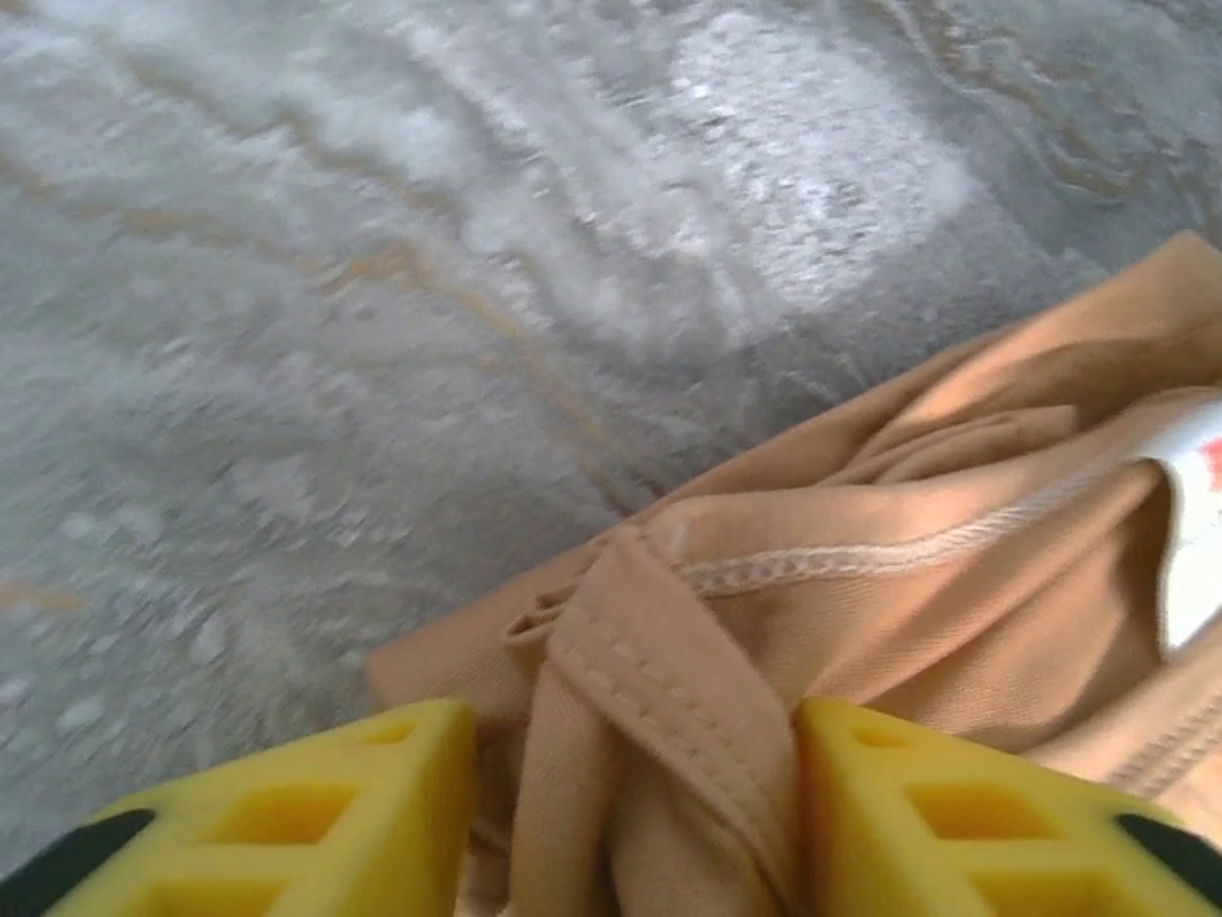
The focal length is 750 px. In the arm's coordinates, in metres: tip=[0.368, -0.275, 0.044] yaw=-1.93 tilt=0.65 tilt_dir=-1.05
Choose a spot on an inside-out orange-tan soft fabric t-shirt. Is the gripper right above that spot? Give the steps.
Inside-out orange-tan soft fabric t-shirt: at (969, 554)
Spot straight below the gripper: (630, 741)
Offset right in the picture: about 0.043 m
Offset up in the picture: about 0.022 m
Picture right, in the arm's axes = (cos(yaw), sin(yaw)) = (cos(-1.93), sin(-1.93)) = (-0.352, -0.936)
Picture up, in the arm's axes = (-sin(yaw), cos(yaw)) = (0.936, -0.352)
Move = offset right * picture right + offset up * picture up = 0.043 * (-0.352, -0.936) + 0.022 * (0.936, -0.352) = (0.005, -0.048) m
Target = tip + move = (0.368, -0.275) + (0.005, -0.048) = (0.373, -0.323) m
Distance to move = sqrt(0.005^2 + (-0.048)^2) = 0.048 m
Lined up (within 0.02 m)? 0.048 >= 0.02, so no
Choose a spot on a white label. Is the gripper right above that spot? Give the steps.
White label: at (1186, 449)
Spot straight below the gripper: (630, 741)
Offset right in the picture: about 0.079 m
Offset up in the picture: about 0.037 m
Picture right, in the arm's axes = (cos(yaw), sin(yaw)) = (cos(-1.93), sin(-1.93)) = (-0.352, -0.936)
Picture up, in the arm's axes = (-sin(yaw), cos(yaw)) = (0.936, -0.352)
Move = offset right * picture right + offset up * picture up = 0.079 * (-0.352, -0.936) + 0.037 * (0.936, -0.352) = (0.007, -0.087) m
Target = tip + move = (0.368, -0.275) + (0.007, -0.087) = (0.375, -0.362) m
Distance to move = sqrt(0.007^2 + (-0.087)^2) = 0.087 m
Lined up (within 0.02 m)? 0.087 >= 0.02, so no
